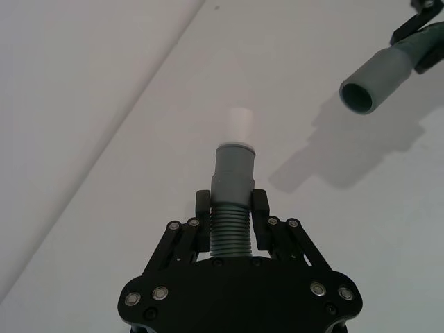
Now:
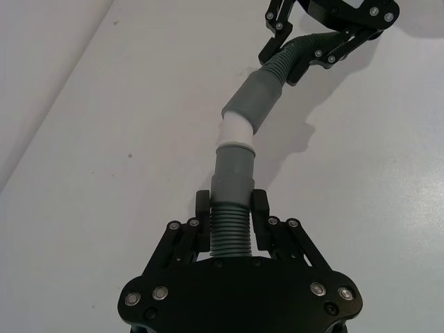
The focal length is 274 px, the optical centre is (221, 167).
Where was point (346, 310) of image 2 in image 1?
on the gripper
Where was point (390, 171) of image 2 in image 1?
out of view
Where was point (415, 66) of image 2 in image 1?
out of view
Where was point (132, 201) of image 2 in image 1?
hidden
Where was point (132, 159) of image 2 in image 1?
hidden
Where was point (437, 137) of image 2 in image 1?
out of view
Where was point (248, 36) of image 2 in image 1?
[377, 32]
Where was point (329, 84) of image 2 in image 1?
out of view
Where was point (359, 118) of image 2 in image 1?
out of view
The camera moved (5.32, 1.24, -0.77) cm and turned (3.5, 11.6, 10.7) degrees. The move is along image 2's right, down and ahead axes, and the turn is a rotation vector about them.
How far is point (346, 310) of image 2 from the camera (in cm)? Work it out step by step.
Same point in image 1: it moves with the camera, so can't triangulate
Depth by eye ≈ 8.9 cm
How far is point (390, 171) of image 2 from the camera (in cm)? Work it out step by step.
Same point in image 1: out of view, so can't triangulate
Depth by eye ≈ 25.7 cm
